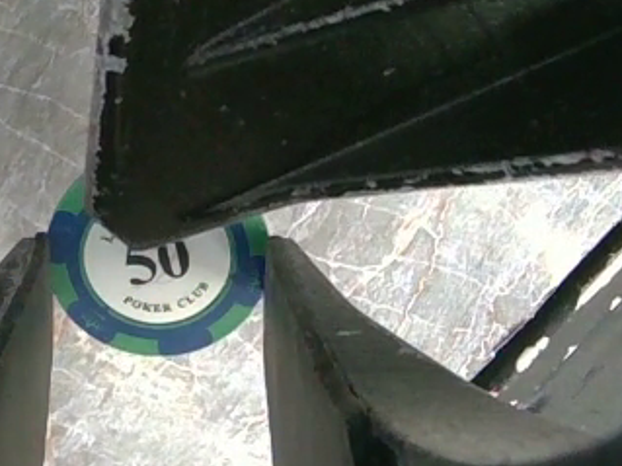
* **pixel (112, 285) depth (from camera):** 148 mm
* **farther of pixel (125, 461) and pixel (18, 429):** pixel (125, 461)
* **more remote of pixel (135, 283) and pixel (552, 123):** pixel (135, 283)
